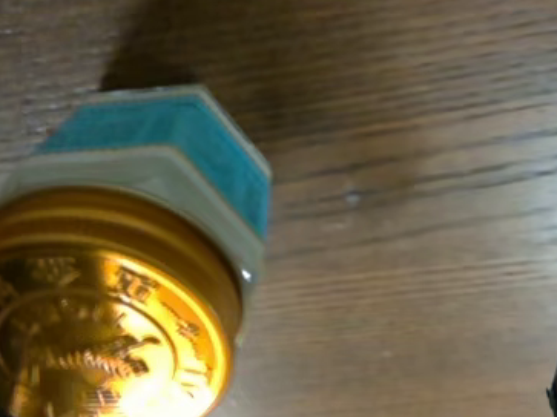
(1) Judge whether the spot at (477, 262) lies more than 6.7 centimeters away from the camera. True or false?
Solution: true
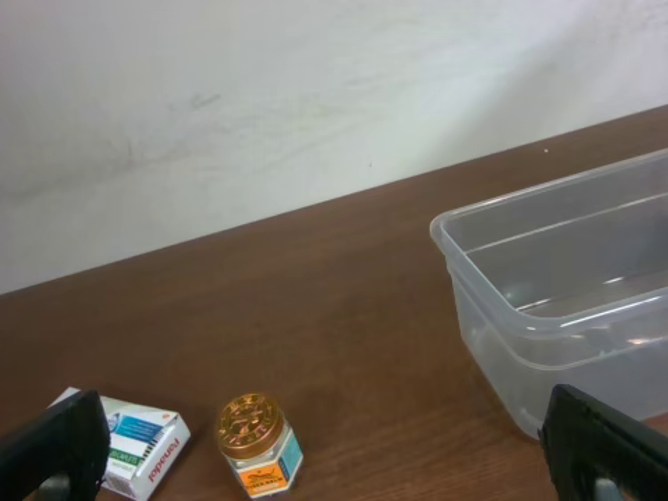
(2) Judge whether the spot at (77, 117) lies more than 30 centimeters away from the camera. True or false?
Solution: true
